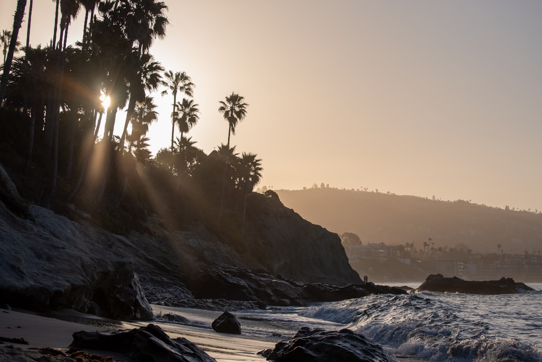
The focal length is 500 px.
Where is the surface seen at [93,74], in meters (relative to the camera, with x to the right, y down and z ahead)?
(-11.43, -6.89, 32.12)

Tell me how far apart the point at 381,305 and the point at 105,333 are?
21072 millimetres

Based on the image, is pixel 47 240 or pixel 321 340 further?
pixel 47 240

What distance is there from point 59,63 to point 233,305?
18.4m

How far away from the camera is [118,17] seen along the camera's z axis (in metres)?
32.5

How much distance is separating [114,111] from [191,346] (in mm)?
28773

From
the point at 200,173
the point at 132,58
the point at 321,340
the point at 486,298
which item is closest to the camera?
the point at 321,340

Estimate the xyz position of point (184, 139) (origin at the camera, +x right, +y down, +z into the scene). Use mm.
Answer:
(-9794, -4683, 56750)

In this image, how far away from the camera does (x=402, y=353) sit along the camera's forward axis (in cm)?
1524

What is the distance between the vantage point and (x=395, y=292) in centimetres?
4988

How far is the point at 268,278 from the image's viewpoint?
138 ft

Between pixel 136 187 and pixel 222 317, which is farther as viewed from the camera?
pixel 136 187

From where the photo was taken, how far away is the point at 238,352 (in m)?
10.4

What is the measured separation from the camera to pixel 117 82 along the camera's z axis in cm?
3275

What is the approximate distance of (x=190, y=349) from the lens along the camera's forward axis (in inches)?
272

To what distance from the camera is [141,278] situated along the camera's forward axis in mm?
30438

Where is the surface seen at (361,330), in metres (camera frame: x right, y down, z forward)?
(3.66, 6.04, 20.14)

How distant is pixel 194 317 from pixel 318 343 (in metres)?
12.1

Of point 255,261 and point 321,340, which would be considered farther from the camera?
point 255,261

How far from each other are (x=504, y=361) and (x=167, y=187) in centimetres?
4801

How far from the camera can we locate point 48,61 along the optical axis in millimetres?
32062

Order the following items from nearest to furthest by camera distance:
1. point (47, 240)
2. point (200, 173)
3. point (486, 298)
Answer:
point (47, 240)
point (486, 298)
point (200, 173)

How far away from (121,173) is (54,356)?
119 ft
